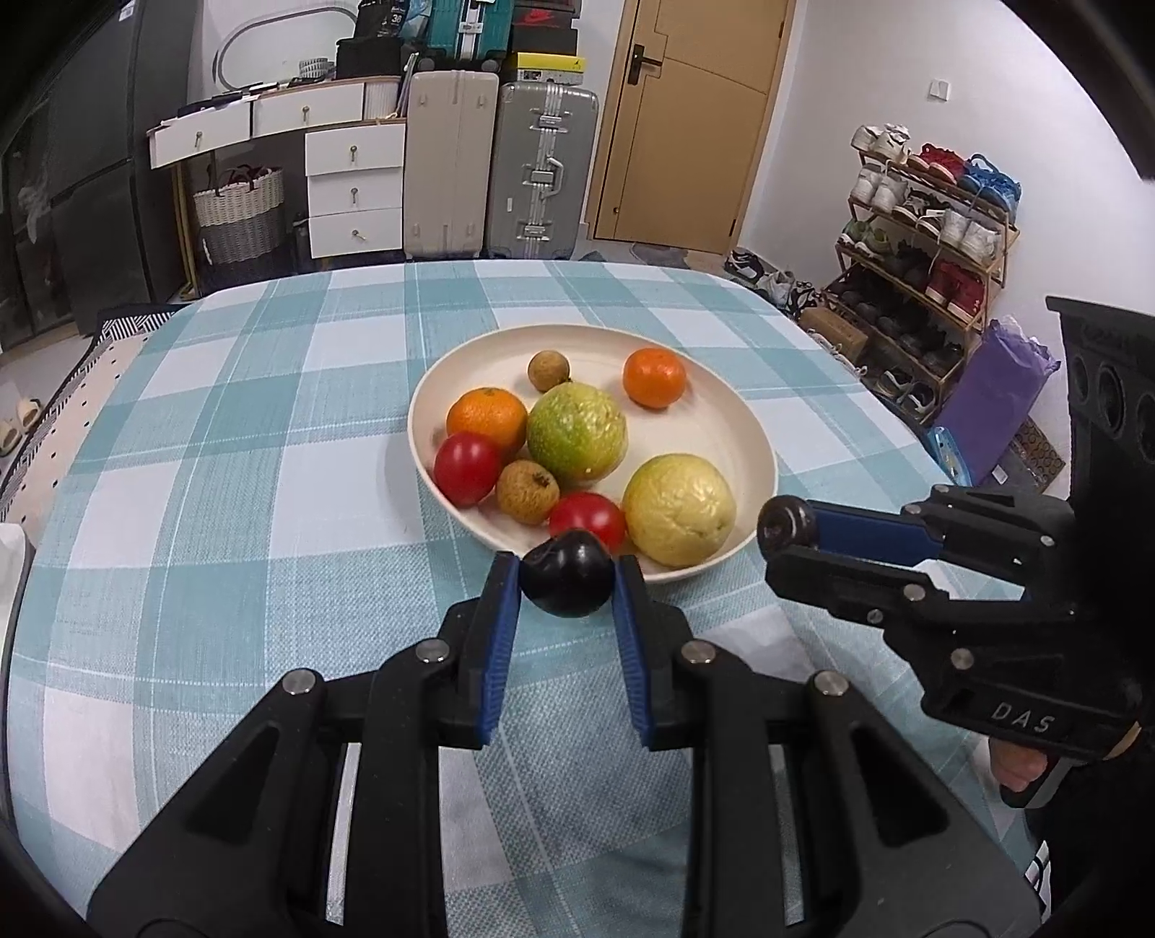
Comparing the dark plum located at (567, 581) with the green guava located at (576, 431), is it an error to call the dark plum located at (567, 581) the larger one?
yes
In image coordinates where y increases downward, which object has the bigger y value: the green guava located at (576, 431) or the dark plum located at (567, 581)?
the dark plum
If the dark plum located at (567, 581) were tagged 'large' and the green guava located at (576, 431) tagged 'small', would the tags be wrong?
yes
Suppose a radar at the camera lens pinged once. Would the echo off the dark plum located at (567, 581) arrive before the echo off the green guava located at (576, 431)?
yes
